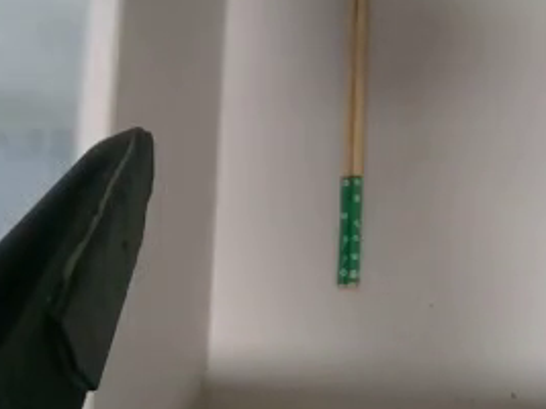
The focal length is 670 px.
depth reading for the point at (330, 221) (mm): 453
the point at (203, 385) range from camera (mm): 459
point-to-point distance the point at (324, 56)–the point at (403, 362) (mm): 212
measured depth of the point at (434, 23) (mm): 430
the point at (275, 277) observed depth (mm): 462
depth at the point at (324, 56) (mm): 458
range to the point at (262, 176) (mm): 470
